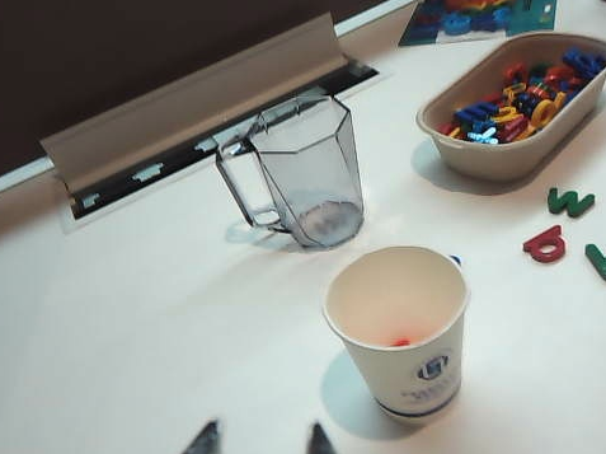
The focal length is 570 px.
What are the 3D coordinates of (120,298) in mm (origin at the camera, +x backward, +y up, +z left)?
(-489, -59, 153)

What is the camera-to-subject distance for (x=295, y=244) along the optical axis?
0.479 meters

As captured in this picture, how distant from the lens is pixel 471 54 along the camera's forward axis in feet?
2.121

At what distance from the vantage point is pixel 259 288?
45.2cm

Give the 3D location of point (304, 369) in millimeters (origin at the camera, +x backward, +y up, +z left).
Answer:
(-384, -94, -1)

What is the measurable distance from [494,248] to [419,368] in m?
0.163

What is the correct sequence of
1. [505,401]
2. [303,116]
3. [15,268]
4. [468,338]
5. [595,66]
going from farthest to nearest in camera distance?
[15,268] → [595,66] → [303,116] → [468,338] → [505,401]

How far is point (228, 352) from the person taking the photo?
412 millimetres

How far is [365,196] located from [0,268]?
14.09 inches

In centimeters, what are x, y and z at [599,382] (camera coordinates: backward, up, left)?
(-32.2, -8.7, -16.6)

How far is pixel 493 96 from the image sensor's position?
52.6 cm

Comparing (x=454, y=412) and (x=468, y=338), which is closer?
(x=454, y=412)

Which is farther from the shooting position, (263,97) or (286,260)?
(263,97)

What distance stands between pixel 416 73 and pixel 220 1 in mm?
244

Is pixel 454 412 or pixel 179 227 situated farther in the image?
pixel 179 227

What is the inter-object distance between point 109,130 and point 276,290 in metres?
0.330

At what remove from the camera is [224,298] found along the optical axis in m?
0.455

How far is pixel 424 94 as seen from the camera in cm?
60.8

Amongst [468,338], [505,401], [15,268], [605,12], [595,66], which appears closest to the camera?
[505,401]

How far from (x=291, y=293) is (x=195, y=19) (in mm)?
393

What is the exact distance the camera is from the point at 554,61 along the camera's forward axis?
539 mm

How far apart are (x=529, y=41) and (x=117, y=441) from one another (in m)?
0.487

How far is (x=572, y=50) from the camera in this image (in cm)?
50.9
